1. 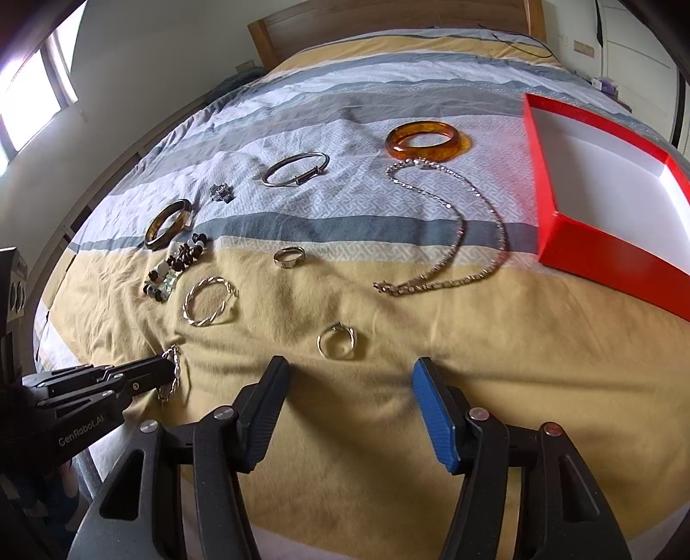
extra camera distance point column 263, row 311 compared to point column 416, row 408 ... 4.6 cm
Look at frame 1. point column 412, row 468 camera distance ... 8.6 cm
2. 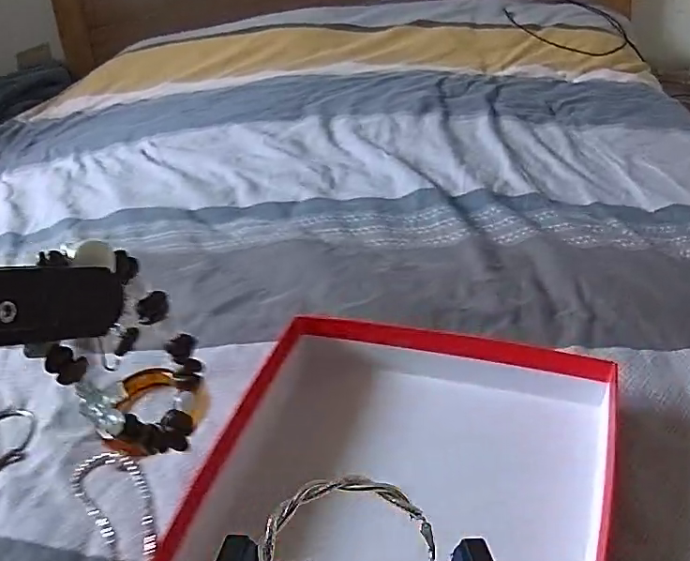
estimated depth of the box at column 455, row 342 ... 33.9 cm
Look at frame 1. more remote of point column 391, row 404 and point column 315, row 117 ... Point column 315, row 117
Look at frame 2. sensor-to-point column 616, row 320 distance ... 39.4 cm
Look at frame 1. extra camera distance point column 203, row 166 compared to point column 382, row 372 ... 22.3 cm
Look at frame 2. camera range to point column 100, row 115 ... 124.8 cm
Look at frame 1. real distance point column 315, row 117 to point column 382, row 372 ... 35.2 cm
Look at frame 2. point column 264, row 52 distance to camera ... 134.1 cm
